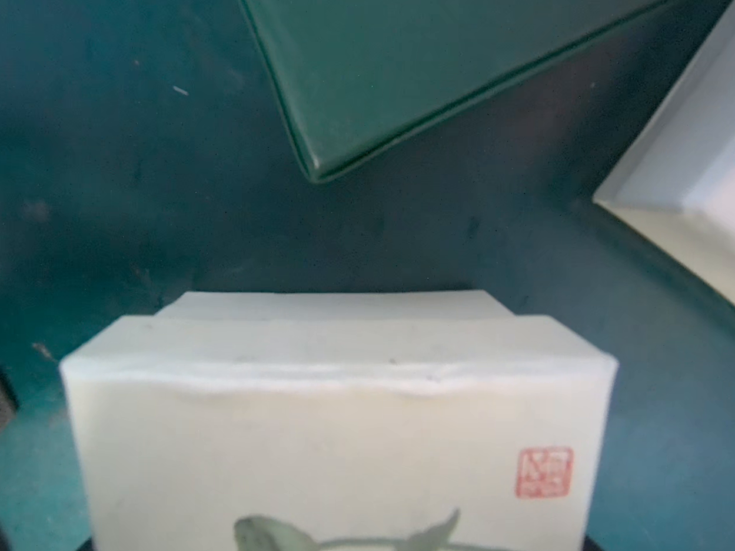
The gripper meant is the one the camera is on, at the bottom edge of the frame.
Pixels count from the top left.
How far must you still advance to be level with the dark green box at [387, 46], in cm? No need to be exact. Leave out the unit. 2
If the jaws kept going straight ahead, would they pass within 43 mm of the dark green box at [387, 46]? No.
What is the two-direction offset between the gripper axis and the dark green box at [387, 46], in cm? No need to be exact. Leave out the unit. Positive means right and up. 1, 9
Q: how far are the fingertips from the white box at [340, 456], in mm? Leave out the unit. 37
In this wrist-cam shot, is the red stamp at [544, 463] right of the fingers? Yes.
